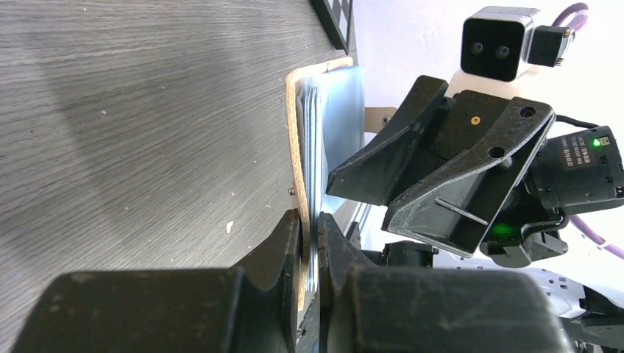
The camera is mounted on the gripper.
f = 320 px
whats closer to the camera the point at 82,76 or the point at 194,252 point at 82,76
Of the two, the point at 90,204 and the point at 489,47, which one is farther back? point at 489,47
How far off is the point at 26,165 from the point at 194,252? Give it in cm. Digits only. 11.7
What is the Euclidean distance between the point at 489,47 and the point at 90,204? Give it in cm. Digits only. 26.3
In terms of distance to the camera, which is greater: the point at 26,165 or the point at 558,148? point at 558,148
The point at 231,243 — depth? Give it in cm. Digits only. 26.8
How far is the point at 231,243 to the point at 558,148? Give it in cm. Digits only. 26.7
